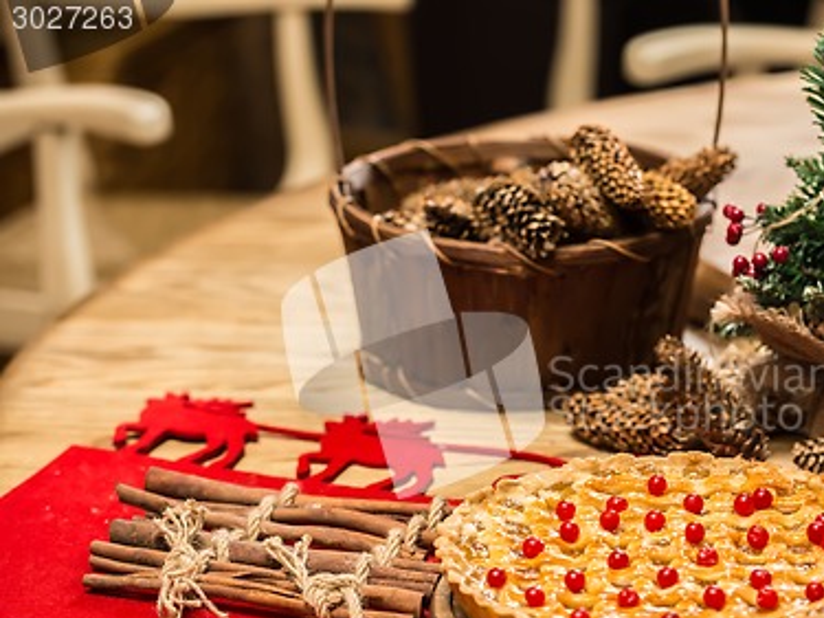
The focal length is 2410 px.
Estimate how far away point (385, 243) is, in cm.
163.1
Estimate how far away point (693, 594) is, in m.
1.314
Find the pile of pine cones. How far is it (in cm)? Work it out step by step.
Pixel: (565, 196)
Endpoints: (381, 218), (732, 166)
Apparent size = sqrt((732 - 381)^2 + (218 - 166)^2) = 355 px
Physical size: about 24.0 cm
Depth = focal length * physical size / apparent size = 2410 * 24.0 / 355 = 162.9 cm
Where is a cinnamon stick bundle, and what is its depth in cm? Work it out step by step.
Pixel: (249, 577)
Endpoints: (95, 555), (425, 603)
Apparent size = sqrt((425 - 95)^2 + (603 - 555)^2) = 333 px
Physical size: about 19.7 cm
Depth = focal length * physical size / apparent size = 2410 * 19.7 / 333 = 142.6 cm
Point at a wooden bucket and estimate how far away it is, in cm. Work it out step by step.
Pixel: (550, 293)
Endpoints: (343, 170), (682, 328)
Apparent size = sqrt((682 - 343)^2 + (328 - 170)^2) = 374 px
Physical size: about 25.6 cm
Depth = focal length * physical size / apparent size = 2410 * 25.6 / 374 = 165.0 cm
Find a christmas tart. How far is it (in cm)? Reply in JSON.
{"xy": [671, 568], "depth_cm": 133.1}
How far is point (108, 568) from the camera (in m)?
1.425
